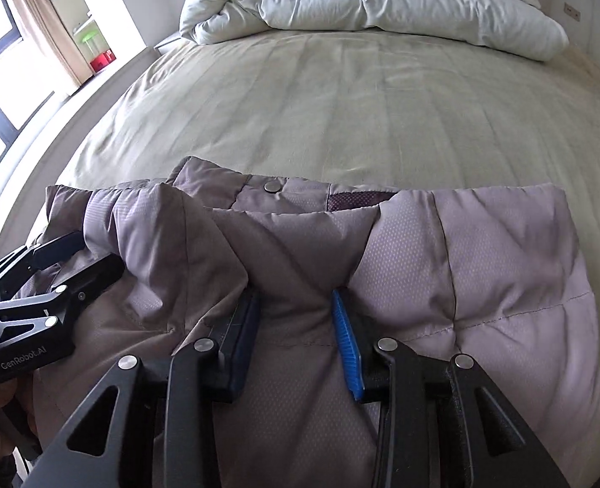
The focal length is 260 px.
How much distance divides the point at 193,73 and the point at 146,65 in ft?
3.94

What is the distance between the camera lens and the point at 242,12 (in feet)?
1.38

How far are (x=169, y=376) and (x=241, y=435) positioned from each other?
1.65 inches

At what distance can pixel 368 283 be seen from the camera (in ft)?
0.36

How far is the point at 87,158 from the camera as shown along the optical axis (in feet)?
1.12

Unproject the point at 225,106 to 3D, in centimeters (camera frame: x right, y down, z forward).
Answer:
(-10.2, -18.7, 31.0)

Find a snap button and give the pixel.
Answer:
(270, 186)

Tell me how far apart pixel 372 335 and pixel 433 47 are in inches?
19.91

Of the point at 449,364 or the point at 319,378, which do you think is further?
the point at 319,378

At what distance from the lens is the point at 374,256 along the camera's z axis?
112mm

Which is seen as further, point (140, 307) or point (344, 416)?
point (140, 307)

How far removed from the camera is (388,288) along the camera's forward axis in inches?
4.18

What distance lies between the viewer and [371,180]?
0.682 ft

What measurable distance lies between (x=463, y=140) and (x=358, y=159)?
0.389 feet

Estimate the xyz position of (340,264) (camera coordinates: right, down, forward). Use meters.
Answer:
(0.018, 0.009, 0.118)

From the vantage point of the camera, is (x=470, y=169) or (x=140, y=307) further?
(x=470, y=169)

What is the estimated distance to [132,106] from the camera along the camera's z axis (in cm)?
40.4

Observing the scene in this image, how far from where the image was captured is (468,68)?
27.9 centimetres
